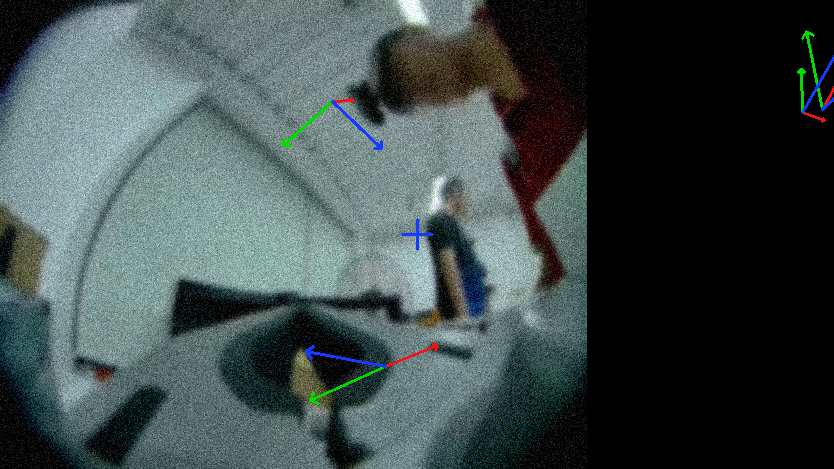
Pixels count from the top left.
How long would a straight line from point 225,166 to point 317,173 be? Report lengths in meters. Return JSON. {"answer_m": 1.49}
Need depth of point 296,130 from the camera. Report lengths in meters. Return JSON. {"answer_m": 1.77}
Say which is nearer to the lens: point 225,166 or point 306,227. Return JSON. {"answer": "point 225,166"}
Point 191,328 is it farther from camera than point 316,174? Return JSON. {"answer": false}
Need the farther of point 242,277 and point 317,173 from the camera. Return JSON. {"answer": "point 317,173"}
